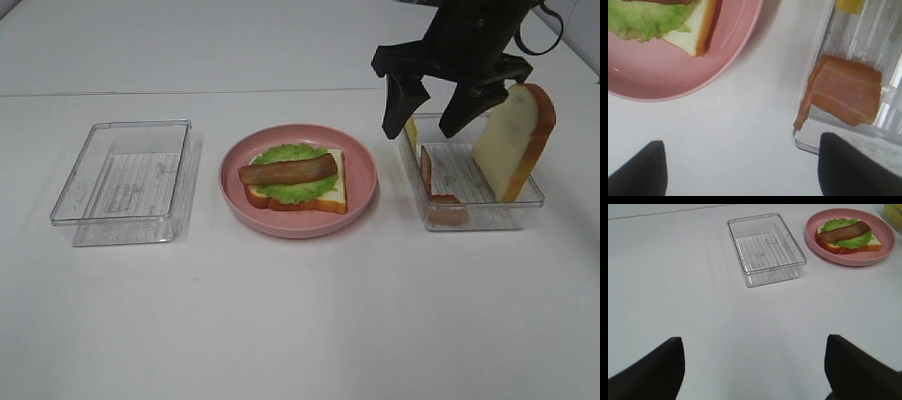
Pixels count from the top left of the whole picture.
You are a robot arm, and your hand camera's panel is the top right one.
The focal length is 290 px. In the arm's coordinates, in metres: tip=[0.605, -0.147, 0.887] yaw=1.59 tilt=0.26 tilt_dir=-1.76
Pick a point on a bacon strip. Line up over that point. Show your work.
Bacon strip: at (844, 90)
Spot straight below the gripper: (781, 77)
Gap right in the picture ≈ 0.050 m
Gap up in the picture ≈ -0.003 m
Picture right, in the arm's axes = (cos(yaw), sin(yaw)) = (cos(1.59), sin(1.59)) = (-0.019, 1.000)
Picture up, in the arm's axes = (-sin(yaw), cos(yaw)) = (-1.000, -0.019)
Move = gap right × picture right + gap up × picture up = 0.050 × (-0.019, 1.000) + (-0.003) × (-1.000, -0.019) = (0.002, 0.050) m
Target = tip + move = (0.605, -0.147) + (0.002, 0.050) = (0.607, -0.097) m
Distance to move = √(0.002² + 0.050²) = 0.050 m
Lined up before moving (within 0.02 m)? 0.050 ≥ 0.02, so no
